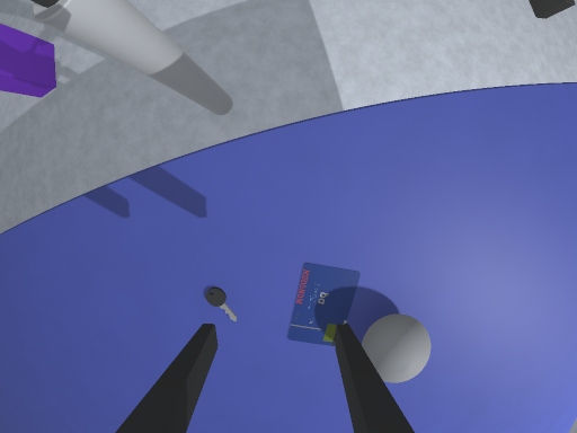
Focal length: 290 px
Distance of the key near x=220, y=301 from the lens? Use mm. 269 mm
depth check: the card near x=322, y=303 beyond the ball near x=397, y=347? True or false? true
Tell me if pixel x=518, y=332 is beyond 450 mm from the camera. True or false? false
camera to pixel x=53, y=369 distance pls
Use mm. 309 mm
